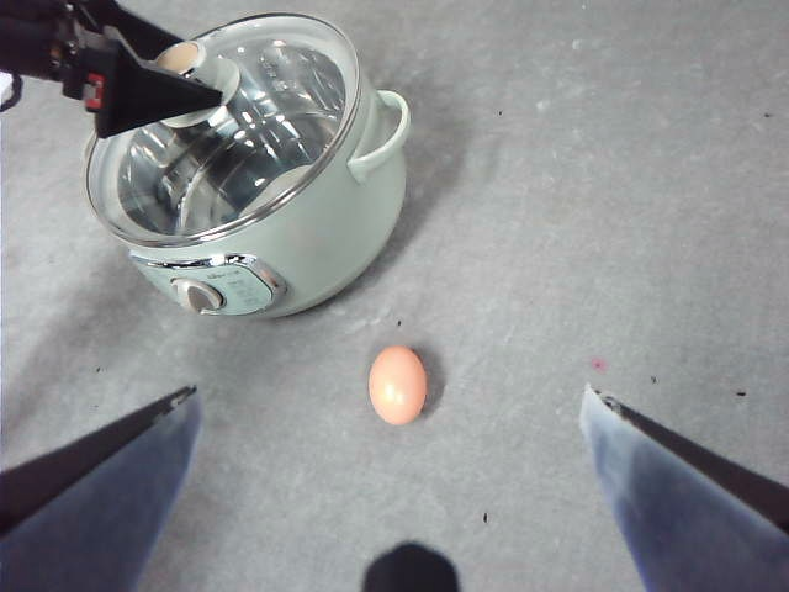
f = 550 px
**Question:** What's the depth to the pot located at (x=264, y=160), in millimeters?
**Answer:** 530 mm

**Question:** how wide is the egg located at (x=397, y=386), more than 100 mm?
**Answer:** no

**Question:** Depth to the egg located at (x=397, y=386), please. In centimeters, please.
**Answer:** 39.4 cm

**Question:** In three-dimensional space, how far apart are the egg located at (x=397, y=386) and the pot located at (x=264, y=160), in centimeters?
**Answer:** 26.8 cm

